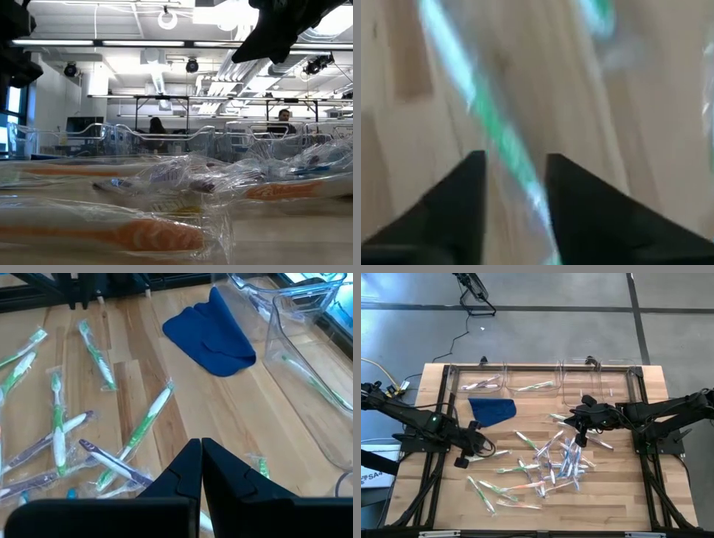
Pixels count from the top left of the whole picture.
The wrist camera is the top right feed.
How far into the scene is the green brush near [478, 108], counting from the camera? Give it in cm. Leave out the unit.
19.8

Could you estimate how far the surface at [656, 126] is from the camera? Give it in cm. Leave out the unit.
21.2

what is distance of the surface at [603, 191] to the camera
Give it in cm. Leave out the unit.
8.3

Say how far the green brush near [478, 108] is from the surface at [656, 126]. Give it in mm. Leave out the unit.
96

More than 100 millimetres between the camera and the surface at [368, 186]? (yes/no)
yes

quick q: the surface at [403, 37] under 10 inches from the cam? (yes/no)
yes

